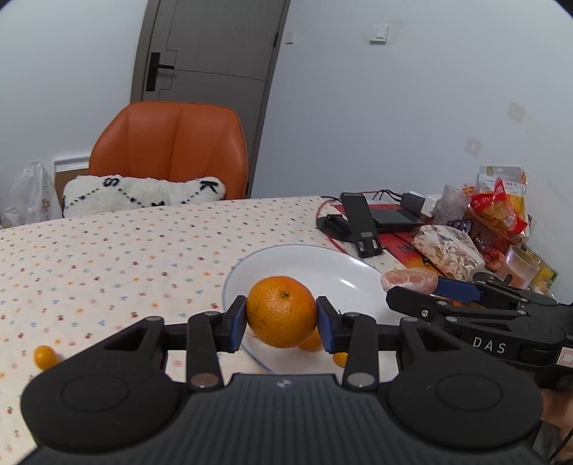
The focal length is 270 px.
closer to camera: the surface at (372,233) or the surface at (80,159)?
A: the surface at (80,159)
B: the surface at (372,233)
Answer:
B
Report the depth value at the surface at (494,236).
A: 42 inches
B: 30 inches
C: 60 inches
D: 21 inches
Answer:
D
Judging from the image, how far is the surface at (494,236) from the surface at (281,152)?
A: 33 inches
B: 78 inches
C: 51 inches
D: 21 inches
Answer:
C
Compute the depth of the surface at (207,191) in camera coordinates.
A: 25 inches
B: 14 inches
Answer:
A
